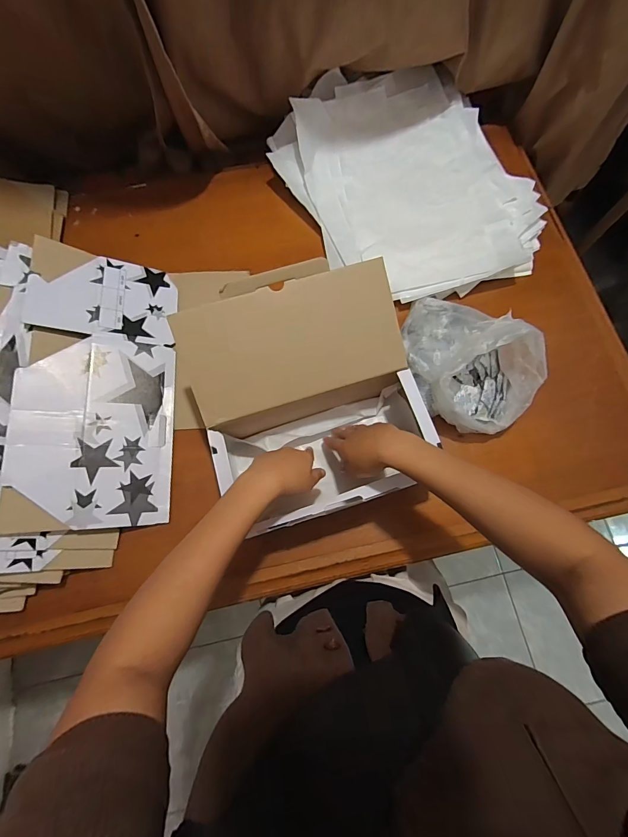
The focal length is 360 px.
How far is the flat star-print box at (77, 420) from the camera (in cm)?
52.2
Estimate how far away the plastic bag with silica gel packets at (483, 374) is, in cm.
53.2
